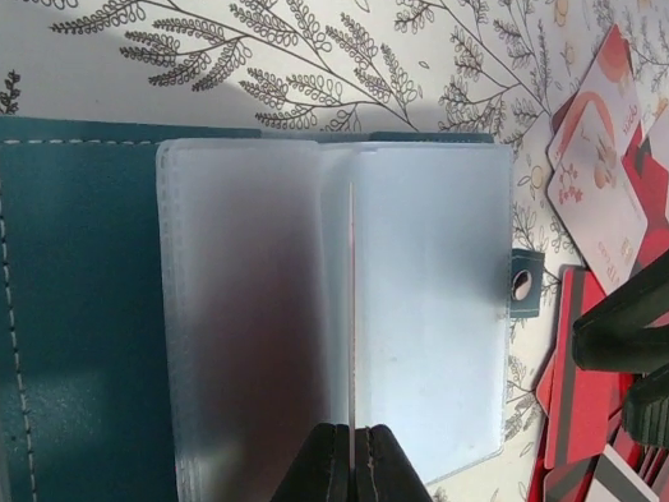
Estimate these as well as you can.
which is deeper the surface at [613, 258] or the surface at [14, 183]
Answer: The surface at [613, 258]
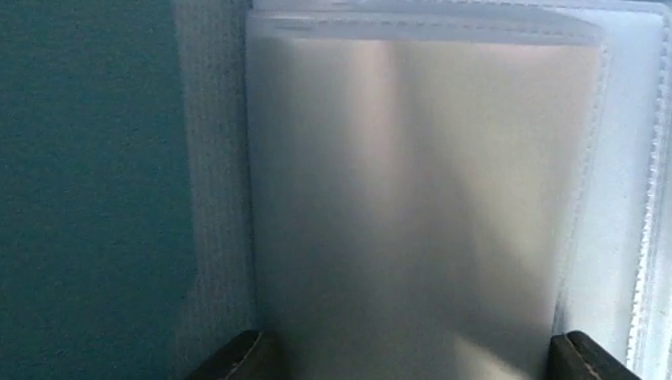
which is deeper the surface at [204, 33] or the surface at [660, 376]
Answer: The surface at [660, 376]
